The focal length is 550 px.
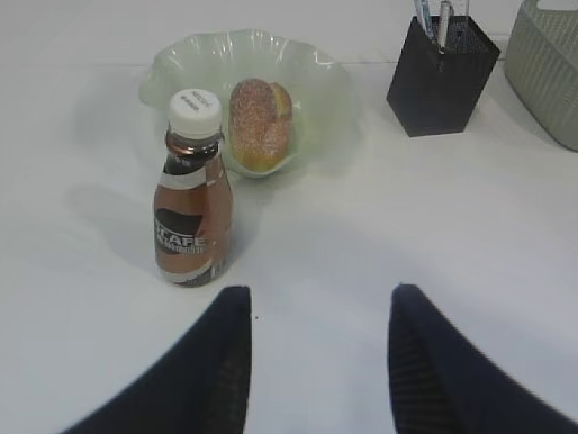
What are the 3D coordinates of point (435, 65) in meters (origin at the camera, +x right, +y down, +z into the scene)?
(0.148, -0.152, 0.544)

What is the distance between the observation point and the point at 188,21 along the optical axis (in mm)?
707

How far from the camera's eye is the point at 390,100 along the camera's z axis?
25.29 inches

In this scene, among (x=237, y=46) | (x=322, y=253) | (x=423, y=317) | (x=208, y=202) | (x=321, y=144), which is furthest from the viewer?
(x=237, y=46)

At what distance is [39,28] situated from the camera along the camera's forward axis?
0.65 metres

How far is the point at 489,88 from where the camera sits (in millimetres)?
697

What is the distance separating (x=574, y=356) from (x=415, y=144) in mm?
262

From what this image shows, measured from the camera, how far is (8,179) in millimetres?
500

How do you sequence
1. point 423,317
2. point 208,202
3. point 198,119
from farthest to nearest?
point 208,202 > point 198,119 > point 423,317

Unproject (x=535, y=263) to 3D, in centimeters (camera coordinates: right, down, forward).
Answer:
(22.9, 4.3, 51.1)

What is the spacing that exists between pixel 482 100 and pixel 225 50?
1.064 feet

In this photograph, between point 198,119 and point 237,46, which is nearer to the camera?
point 198,119

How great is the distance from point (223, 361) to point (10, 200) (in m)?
0.46

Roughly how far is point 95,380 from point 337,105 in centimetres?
34.6

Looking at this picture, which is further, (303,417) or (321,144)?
(321,144)

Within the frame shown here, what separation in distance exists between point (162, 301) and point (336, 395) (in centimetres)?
15.0

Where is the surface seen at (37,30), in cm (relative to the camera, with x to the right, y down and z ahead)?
(-29.3, -21.8, 65.1)

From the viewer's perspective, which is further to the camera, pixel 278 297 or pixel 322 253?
pixel 322 253

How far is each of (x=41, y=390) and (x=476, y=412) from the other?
376 millimetres

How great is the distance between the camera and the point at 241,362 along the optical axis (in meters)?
0.11

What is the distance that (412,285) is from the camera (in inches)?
18.77

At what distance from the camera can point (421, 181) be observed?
56.5 cm

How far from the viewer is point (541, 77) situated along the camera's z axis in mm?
633
